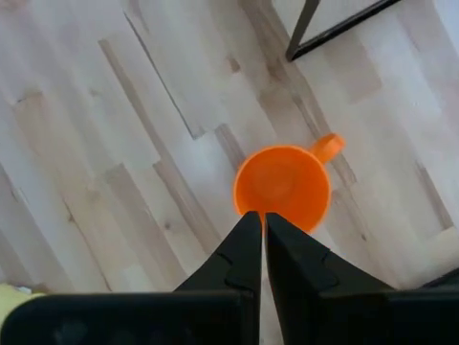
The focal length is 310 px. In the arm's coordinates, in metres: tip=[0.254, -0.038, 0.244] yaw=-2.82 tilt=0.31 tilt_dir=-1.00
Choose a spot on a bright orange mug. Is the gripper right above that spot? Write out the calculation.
Bright orange mug: at (282, 187)
Going straight down, the gripper lands at: (266, 174)
Offset right in the image ≈ 0.018 m
Offset up in the image ≈ -0.015 m
Image right, in the arm's axes = (cos(yaw), sin(yaw)) = (cos(-2.82), sin(-2.82)) = (-0.949, -0.316)
Image up, in the arm's axes = (-sin(yaw), cos(yaw)) = (0.316, -0.949)
Move = offset right × image right + offset up × image up = 0.018 × (-0.949, -0.316) + (-0.015) × (0.316, -0.949) = (-0.022, 0.009) m
Target = tip + move = (0.254, -0.038) + (-0.022, 0.009) = (0.232, -0.029) m
Length of the move = √((-0.022)² + 0.009²) = 0.024 m
Lined up (within 0.02 m)? 0.024 ≥ 0.02, so no
